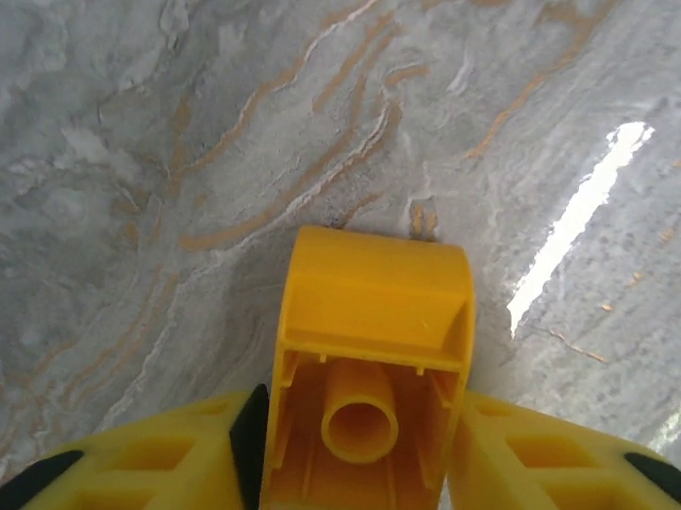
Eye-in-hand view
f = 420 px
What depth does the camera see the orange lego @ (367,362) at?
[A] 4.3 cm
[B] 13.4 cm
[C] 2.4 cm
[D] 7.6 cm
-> [D] 7.6 cm
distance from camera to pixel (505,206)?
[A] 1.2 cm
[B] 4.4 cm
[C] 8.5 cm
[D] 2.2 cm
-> [C] 8.5 cm
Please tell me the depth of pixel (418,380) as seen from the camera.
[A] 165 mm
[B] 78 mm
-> [B] 78 mm
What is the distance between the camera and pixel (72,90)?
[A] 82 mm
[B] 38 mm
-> [A] 82 mm
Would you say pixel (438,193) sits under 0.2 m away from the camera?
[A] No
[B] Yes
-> [B] Yes
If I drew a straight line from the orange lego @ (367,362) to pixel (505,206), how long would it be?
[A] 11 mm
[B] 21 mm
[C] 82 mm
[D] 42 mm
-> [D] 42 mm
